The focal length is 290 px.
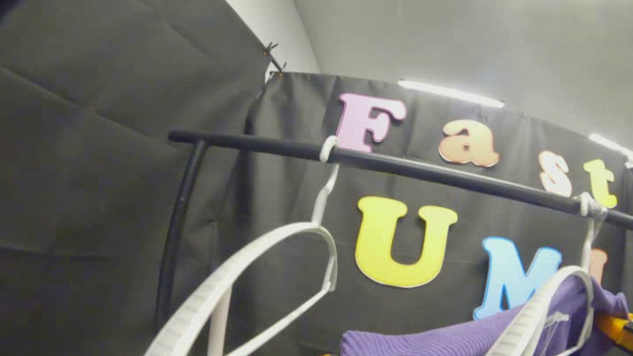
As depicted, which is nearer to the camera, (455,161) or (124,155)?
(124,155)

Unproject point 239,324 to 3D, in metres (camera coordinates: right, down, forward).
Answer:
(-0.243, 0.491, 0.724)

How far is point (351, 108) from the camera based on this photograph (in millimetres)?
1108

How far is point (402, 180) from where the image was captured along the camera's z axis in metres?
0.955

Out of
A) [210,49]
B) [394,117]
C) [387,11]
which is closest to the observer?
[210,49]

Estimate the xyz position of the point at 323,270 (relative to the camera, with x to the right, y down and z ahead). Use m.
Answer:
(0.017, 0.319, 0.818)

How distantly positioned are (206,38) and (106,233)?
2.594 ft

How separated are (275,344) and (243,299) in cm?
18.2

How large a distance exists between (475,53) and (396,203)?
1917 mm

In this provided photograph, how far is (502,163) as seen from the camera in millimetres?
909

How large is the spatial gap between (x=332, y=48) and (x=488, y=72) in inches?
55.54

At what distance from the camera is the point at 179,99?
31.50 inches

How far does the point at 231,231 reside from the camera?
890 millimetres

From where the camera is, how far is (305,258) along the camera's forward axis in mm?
840

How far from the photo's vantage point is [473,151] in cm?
95.6

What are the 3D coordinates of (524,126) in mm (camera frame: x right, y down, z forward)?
(892, -293, 976)

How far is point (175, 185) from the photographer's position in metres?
0.797

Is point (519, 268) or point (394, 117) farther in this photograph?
point (394, 117)

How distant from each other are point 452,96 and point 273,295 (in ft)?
3.720

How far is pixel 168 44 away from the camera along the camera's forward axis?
71.4 cm

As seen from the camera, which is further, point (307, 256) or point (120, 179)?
point (307, 256)

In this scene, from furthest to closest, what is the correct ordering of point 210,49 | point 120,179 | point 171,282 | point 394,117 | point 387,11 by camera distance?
point 387,11 → point 394,117 → point 210,49 → point 120,179 → point 171,282

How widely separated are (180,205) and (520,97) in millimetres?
2943
